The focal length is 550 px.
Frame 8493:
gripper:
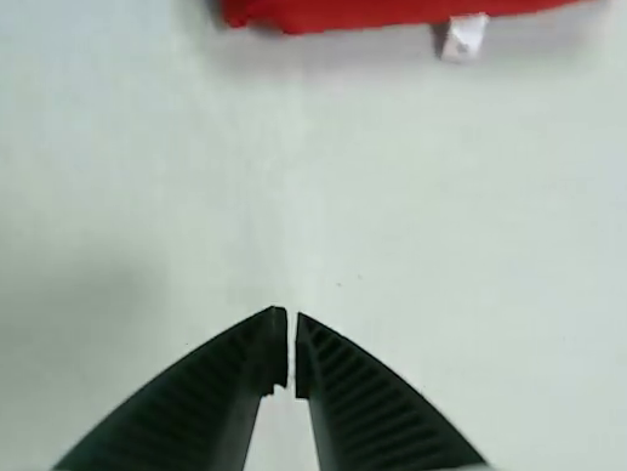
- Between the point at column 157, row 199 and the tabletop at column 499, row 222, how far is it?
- The distance is about 12.2 centimeters.
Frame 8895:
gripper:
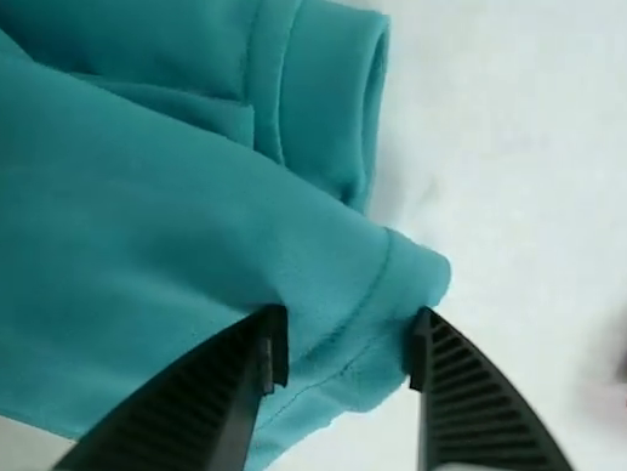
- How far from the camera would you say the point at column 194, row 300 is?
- Approximately 13.7 centimeters.
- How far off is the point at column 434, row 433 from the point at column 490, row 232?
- Around 7.8 centimeters, point to point.
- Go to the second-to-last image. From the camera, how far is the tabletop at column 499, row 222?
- Somewhere near 20.1 centimeters.
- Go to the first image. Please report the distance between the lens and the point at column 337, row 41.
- 20.0 centimeters.
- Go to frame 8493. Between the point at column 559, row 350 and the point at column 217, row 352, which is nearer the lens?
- That would be the point at column 217, row 352.
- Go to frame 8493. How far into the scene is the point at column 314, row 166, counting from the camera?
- Maybe 19.3 centimeters.
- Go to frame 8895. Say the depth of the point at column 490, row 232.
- Maybe 15.3 centimeters.
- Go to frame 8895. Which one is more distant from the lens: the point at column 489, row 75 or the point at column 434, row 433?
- The point at column 489, row 75 is the farther one.
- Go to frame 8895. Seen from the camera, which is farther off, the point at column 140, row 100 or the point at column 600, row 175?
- The point at column 600, row 175 is deeper.
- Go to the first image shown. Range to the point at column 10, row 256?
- Looks like 17.4 centimeters.
